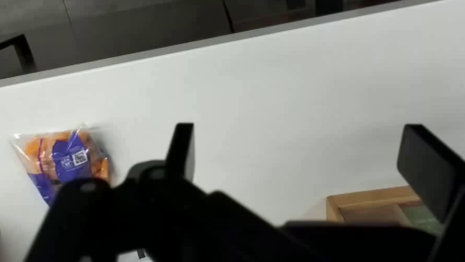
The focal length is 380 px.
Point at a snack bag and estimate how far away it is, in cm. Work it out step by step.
Position in the image: (62, 156)
Edges: (27, 172), (98, 145)
Size in the image = sqrt((98 - 27)^2 + (172 - 145)^2) = 76 px
Actual size: about 8.1 cm
Depth = focal length * actual size / size in the image = 380 * 8.1 / 76 = 40.5 cm
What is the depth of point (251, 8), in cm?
100.2
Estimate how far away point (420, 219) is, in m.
0.42
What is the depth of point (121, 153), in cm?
43.0
